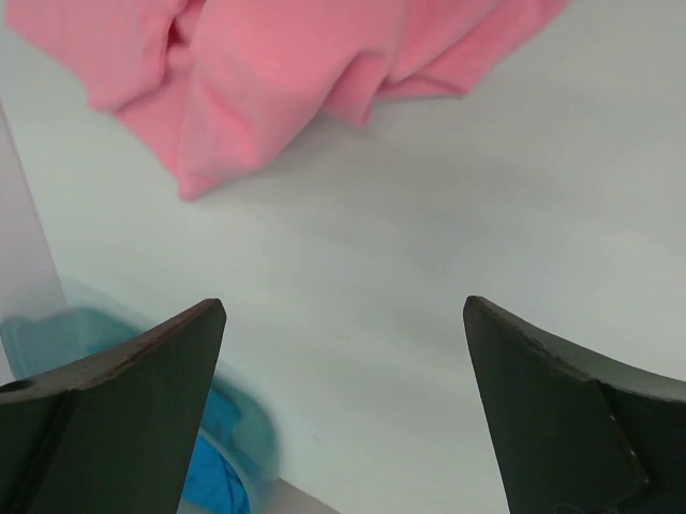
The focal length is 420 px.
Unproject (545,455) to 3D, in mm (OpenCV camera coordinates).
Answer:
(44, 43, 92)

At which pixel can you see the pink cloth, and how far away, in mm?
(268, 75), 178 mm

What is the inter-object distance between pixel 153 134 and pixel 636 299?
13.56 inches

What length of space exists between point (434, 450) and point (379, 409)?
5.4 centimetres

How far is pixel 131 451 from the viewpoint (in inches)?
3.43

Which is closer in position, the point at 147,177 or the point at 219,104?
the point at 219,104

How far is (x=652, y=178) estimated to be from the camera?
19.4 cm

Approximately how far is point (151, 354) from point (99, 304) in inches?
18.48

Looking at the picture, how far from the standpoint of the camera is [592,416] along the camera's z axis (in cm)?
7.4

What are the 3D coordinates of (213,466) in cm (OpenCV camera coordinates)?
(-14.6, 22.6, 45.6)

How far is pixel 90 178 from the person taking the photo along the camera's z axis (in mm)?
396

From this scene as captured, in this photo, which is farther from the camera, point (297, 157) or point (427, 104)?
point (297, 157)

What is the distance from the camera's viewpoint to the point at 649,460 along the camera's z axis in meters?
0.061

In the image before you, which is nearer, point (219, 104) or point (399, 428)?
point (219, 104)

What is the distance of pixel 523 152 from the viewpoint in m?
0.215

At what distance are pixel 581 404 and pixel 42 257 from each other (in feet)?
1.902

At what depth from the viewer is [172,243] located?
378 millimetres

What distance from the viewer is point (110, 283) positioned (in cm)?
46.0
